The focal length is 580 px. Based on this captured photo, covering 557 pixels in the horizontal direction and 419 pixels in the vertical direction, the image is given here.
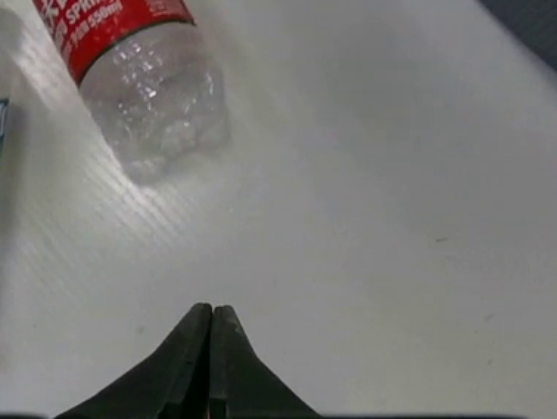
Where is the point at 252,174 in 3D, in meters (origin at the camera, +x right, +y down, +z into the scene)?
(-0.014, -0.018, 0.300)

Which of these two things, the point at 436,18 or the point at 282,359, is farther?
the point at 436,18

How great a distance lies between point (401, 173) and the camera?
0.310 metres

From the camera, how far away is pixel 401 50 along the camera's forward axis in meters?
0.321

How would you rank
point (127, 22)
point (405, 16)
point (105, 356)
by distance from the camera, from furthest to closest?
point (405, 16) > point (105, 356) > point (127, 22)

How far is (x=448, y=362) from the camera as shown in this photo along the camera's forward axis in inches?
11.72

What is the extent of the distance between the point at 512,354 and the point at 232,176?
0.561 ft

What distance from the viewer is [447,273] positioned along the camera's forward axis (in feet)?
1.000

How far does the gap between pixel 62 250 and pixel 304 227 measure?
122mm

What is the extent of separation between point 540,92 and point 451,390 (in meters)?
0.167

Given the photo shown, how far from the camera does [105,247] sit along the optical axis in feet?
0.931

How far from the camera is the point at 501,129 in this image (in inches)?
12.66

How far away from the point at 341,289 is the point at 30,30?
8.24 inches

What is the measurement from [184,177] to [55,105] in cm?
7.6

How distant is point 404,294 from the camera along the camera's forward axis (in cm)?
30.0

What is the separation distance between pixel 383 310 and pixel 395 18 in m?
0.157

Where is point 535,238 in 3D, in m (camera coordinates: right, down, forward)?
(0.135, 0.016, 0.314)

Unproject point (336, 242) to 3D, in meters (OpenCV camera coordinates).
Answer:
(0.029, 0.017, 0.300)

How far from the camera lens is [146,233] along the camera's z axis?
287mm

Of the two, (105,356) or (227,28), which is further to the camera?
(227,28)

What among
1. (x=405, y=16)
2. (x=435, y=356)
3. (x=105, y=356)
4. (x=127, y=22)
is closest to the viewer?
(x=127, y=22)

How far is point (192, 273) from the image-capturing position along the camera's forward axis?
287 millimetres

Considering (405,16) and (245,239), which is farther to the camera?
(405,16)
